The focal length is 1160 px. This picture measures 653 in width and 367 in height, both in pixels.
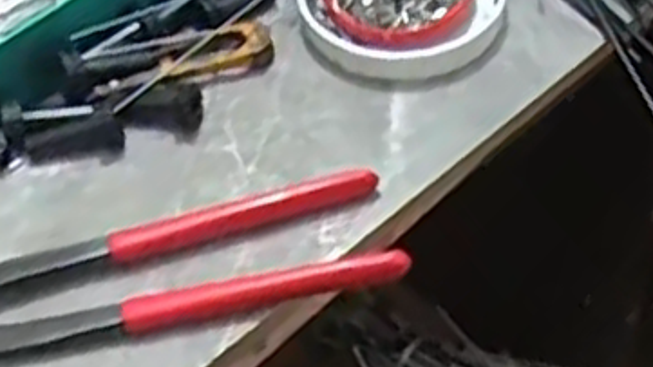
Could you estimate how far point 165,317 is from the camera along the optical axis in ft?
1.337

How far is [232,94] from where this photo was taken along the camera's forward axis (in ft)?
1.596

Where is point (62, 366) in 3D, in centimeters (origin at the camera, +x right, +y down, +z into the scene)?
(-9.1, 6.3, 40.6)

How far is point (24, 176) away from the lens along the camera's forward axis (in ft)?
1.525

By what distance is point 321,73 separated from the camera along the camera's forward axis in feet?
1.614

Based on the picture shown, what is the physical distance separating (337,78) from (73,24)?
111mm

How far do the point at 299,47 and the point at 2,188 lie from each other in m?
0.137

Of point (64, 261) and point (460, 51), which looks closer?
point (64, 261)

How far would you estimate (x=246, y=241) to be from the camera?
43.5 cm

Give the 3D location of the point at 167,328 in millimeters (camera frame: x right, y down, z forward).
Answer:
(-56, 51, 411)

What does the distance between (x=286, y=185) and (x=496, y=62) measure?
10.8 cm

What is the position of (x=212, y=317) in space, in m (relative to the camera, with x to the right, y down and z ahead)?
(-0.040, 0.047, 0.411)

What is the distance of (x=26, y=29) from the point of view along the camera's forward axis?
468 mm

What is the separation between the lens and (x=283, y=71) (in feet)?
1.628

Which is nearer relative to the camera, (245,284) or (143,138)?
(245,284)

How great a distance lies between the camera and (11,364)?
408 millimetres

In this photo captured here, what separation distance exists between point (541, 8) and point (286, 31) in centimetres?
11.4

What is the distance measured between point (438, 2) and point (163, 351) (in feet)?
0.639

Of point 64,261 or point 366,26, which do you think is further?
point 366,26

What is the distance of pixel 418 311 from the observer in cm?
132.7

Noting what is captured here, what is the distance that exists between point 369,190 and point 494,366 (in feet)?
2.672
